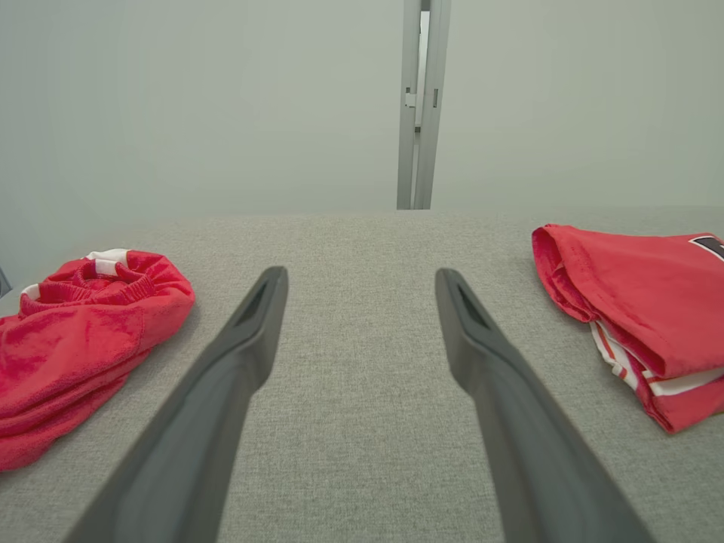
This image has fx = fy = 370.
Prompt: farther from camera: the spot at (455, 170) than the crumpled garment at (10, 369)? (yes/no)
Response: Yes.

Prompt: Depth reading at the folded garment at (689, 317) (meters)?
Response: 0.27

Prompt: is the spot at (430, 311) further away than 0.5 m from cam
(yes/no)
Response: No.

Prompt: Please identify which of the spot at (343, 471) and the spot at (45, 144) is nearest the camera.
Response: spot at (343, 471)

